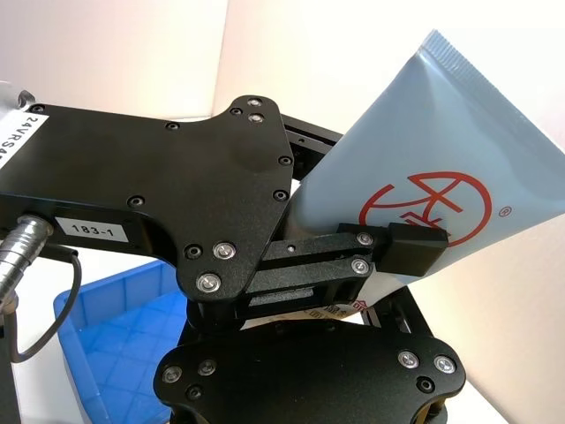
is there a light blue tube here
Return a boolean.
True
